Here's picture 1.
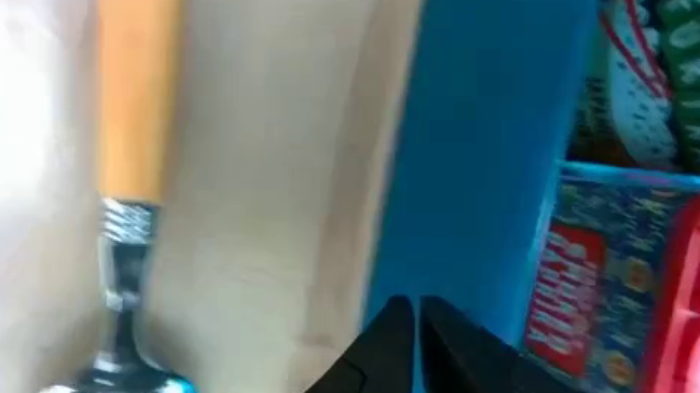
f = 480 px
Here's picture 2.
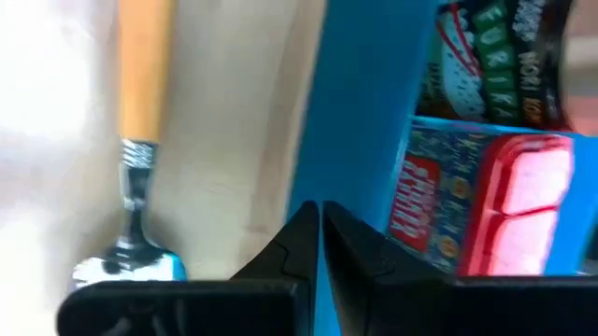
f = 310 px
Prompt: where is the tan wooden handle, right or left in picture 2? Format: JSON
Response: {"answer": "left"}

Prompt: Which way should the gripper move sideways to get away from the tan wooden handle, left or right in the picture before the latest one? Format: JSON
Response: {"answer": "right"}

